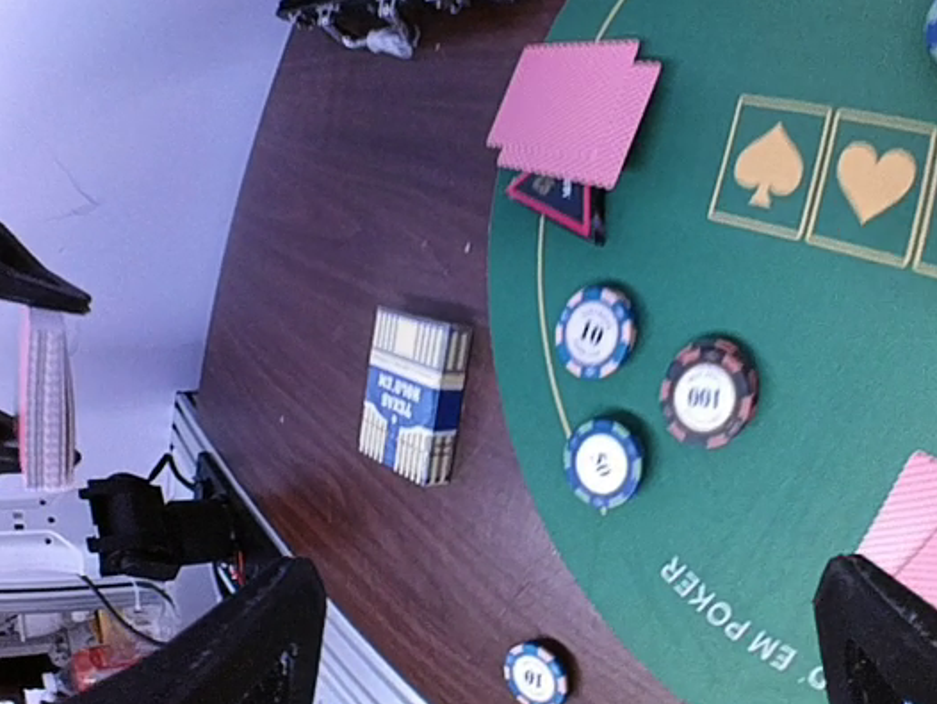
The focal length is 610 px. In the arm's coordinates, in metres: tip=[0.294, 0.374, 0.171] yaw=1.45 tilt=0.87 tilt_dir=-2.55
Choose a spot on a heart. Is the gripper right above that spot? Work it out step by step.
Heart: at (875, 186)
Where the gripper would land: (816, 481)
Error right in the image ~ 0.034 m
Error up in the image ~ 0.112 m
Image right, in the arm's axes = (cos(yaw), sin(yaw)) = (cos(1.45), sin(1.45)) = (0.121, 0.993)
Image up, in the arm's axes = (-sin(yaw), cos(yaw)) = (-0.993, 0.121)
Move = error right * image right + error up * image up = 0.034 * (0.121, 0.993) + 0.112 * (-0.993, 0.121) = (-0.107, 0.047) m
Target = tip + move = (0.294, 0.374) + (-0.107, 0.047) = (0.187, 0.421) m
Length of the move = sqrt((-0.107)**2 + 0.047**2) = 0.117 m
Lined up (within 0.02 m)? 0.117 >= 0.02, so no
